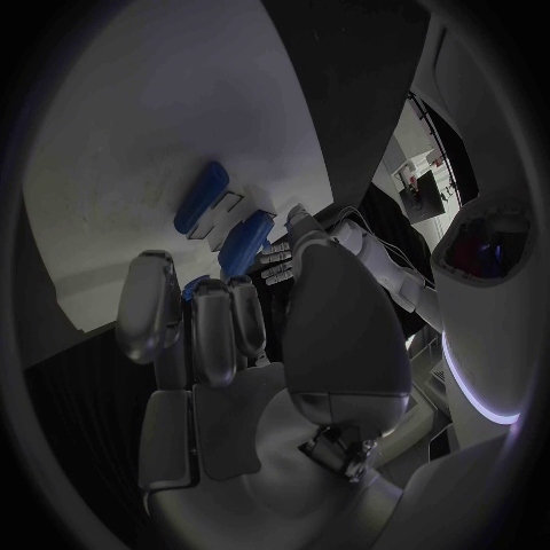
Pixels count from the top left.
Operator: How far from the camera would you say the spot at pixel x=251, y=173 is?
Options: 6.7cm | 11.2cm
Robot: 11.2cm
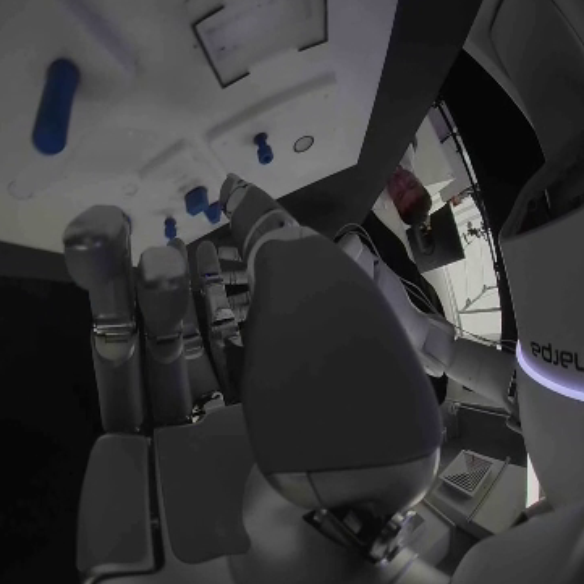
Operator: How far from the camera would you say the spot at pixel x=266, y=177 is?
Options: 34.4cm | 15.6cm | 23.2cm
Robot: 23.2cm
